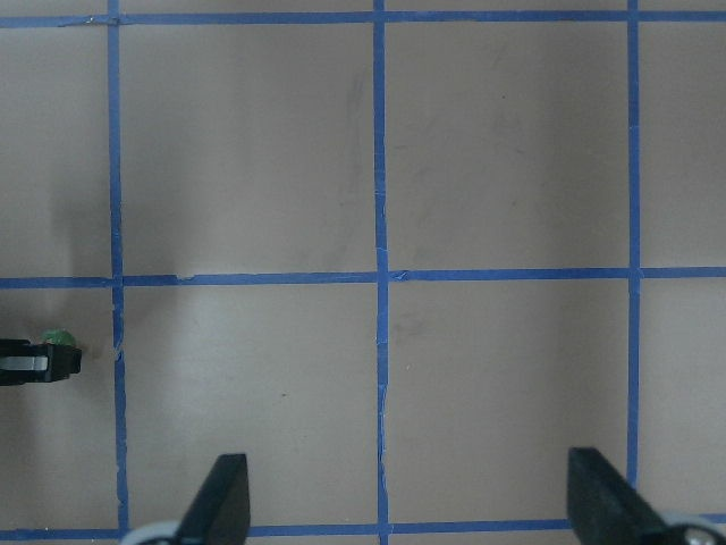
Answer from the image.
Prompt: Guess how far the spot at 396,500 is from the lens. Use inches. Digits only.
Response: 19.7

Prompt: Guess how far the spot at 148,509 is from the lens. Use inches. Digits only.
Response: 19.4

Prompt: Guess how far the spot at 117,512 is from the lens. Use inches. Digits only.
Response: 19.4

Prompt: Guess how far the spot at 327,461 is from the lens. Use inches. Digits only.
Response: 19.6

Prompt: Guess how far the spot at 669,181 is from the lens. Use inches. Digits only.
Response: 19.4

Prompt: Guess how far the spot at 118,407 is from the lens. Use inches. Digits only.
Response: 19.3

